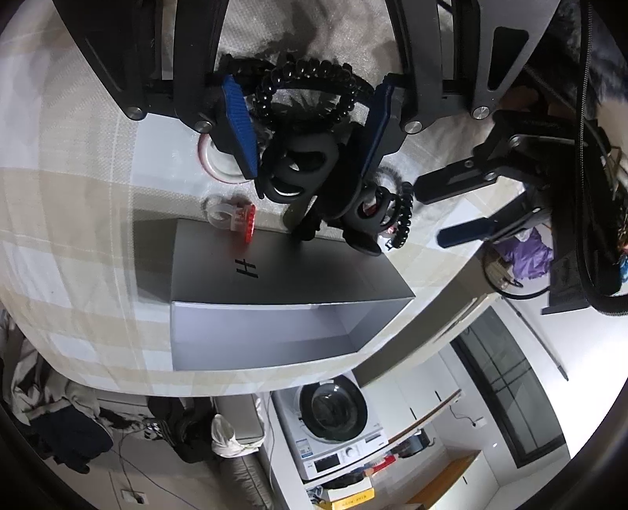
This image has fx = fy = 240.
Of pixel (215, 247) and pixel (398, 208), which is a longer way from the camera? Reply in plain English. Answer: Pixel (398, 208), it's more distant.
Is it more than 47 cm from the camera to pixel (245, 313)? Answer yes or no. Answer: no
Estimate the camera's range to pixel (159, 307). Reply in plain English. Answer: Looks like 18.6 cm.
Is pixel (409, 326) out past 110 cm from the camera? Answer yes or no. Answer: no
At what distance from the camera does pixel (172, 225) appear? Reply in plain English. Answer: Maybe 14.2 cm.
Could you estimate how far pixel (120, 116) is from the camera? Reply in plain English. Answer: Somewhere near 8.7 cm.
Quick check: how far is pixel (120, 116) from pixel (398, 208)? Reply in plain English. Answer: I'd say 18.6 cm.
